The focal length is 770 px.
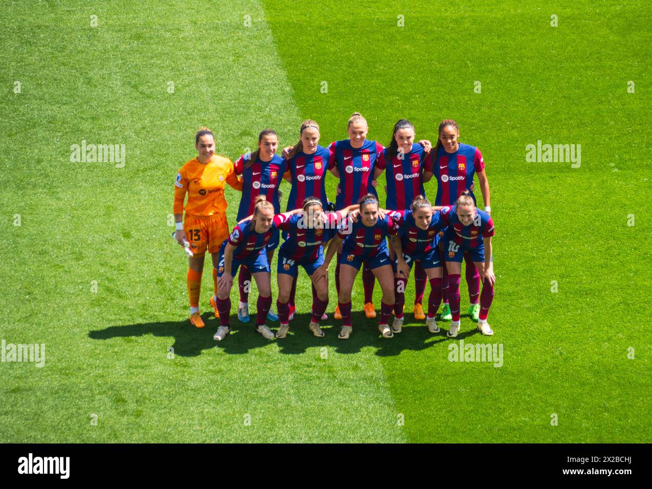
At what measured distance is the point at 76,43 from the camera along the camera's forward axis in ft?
45.4

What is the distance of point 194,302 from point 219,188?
1.42 m

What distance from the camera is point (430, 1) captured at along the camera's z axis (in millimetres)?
15332

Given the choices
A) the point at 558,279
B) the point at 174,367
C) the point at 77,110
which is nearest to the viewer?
the point at 174,367

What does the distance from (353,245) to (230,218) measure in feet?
10.1

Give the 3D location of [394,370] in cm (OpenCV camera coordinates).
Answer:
(76, 141, 860)

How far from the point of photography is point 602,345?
8959 mm

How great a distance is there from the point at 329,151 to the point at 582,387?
12.8 ft

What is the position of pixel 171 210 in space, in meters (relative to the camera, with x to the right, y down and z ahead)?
(-2.30, -0.50, 11.42)

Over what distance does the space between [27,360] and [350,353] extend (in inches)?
143

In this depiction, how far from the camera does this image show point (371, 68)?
45.7 ft

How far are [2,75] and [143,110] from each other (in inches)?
102

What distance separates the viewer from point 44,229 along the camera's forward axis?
1081cm

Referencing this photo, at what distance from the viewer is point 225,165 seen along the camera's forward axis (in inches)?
355

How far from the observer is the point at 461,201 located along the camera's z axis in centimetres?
849

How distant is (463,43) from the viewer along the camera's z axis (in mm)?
14434

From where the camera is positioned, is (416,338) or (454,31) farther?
(454,31)

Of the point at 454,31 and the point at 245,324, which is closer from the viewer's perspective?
the point at 245,324

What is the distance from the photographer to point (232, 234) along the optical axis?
8483 mm

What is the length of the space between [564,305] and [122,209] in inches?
250

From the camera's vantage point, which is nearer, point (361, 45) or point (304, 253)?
point (304, 253)

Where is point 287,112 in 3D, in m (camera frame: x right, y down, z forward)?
(-0.65, -2.25, 13.05)

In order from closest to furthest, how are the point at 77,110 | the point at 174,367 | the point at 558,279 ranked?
the point at 174,367 < the point at 558,279 < the point at 77,110
